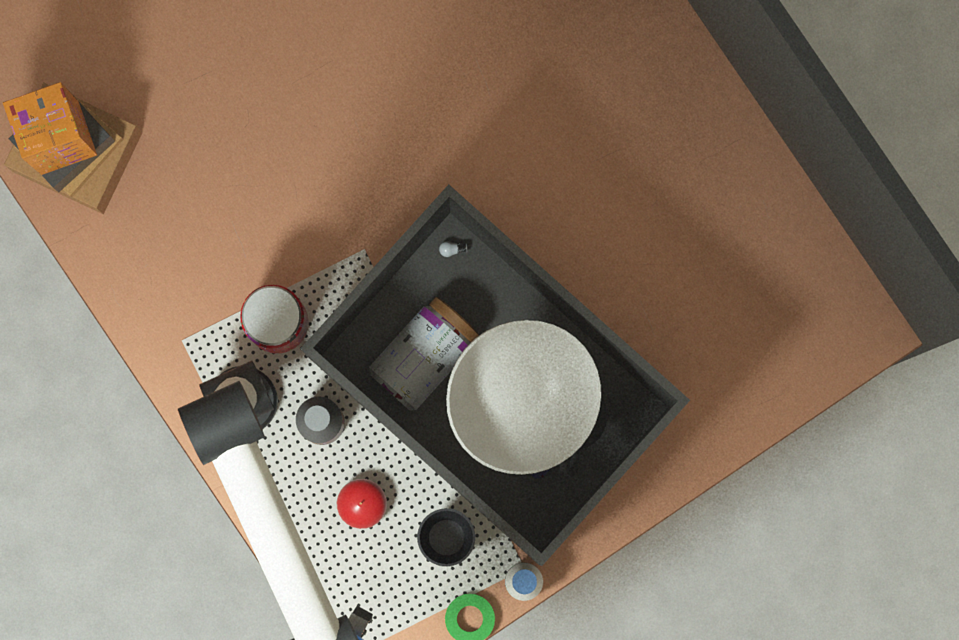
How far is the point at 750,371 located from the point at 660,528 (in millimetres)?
771

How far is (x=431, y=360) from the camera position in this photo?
4.438 metres

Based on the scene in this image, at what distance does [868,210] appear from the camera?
425.4 centimetres

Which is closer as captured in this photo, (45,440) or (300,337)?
(300,337)

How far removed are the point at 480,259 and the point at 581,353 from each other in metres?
0.269

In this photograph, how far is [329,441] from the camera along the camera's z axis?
4.444 m

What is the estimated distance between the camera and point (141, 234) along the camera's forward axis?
4.526 meters

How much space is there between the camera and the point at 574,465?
4392 millimetres

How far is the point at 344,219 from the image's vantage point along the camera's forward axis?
4.528m

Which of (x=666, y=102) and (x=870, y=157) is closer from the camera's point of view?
(x=870, y=157)

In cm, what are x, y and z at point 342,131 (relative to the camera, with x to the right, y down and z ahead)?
(-16.9, -23.3, 453.4)

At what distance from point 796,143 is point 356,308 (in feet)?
1.872

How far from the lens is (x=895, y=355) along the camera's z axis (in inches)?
177.93

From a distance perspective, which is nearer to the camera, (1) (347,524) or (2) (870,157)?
(2) (870,157)

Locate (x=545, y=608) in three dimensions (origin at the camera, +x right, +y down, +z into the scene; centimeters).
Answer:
(9.5, 41.1, 524.1)

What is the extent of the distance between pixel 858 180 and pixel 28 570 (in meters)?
1.596

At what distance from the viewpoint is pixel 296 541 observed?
3.815 metres
